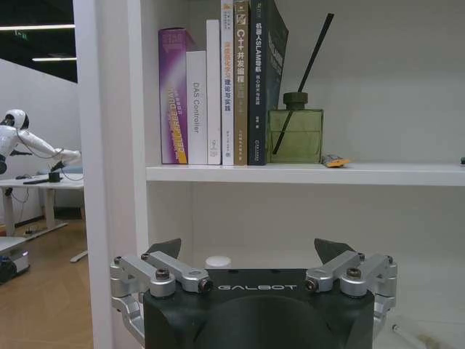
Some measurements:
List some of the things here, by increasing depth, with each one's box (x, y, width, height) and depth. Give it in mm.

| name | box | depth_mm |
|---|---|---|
| brown book | [234, 0, 15, 165] | 400 |
| white book | [206, 20, 16, 144] | 411 |
| black book | [248, 0, 40, 165] | 416 |
| white book | [221, 0, 13, 165] | 419 |
| purple box | [158, 28, 36, 136] | 422 |
| white book | [186, 51, 22, 113] | 424 |
| black diffuser stick | [272, 13, 62, 141] | 467 |
| green glass diffuser bottle | [267, 92, 56, 72] | 467 |
| white desk | [0, 174, 86, 88] | 2779 |

